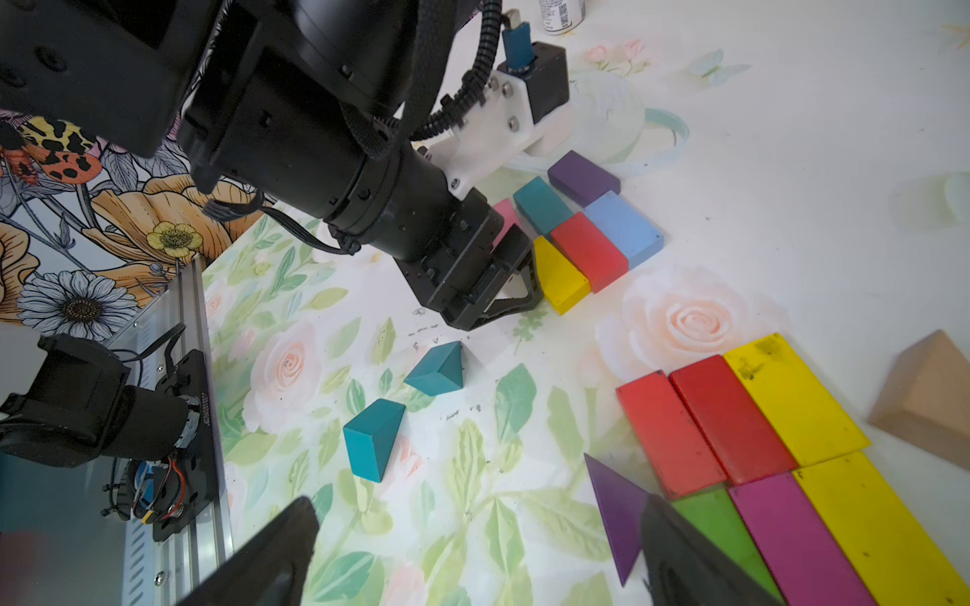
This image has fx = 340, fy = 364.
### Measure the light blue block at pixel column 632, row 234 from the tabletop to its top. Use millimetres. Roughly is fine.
It stands 15 millimeters high.

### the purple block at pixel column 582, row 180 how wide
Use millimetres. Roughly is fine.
34 millimeters wide.

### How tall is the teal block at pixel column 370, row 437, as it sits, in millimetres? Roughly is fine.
It's 29 millimeters tall.

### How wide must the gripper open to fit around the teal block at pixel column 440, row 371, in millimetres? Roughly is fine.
Maybe 45 millimeters.

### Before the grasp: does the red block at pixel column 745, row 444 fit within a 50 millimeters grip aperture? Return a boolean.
True

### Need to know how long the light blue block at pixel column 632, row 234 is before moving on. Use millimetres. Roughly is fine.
Around 60 millimeters long.

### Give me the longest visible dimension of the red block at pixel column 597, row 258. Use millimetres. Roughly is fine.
I'd guess 60 millimeters.

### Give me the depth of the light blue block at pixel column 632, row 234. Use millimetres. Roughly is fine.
The depth is 249 millimeters.

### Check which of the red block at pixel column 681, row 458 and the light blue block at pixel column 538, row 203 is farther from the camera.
The light blue block sits farther back.

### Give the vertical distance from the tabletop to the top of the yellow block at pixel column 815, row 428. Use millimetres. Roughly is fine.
It reaches 16 millimeters.

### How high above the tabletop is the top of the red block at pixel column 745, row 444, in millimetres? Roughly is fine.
It reaches 16 millimeters.

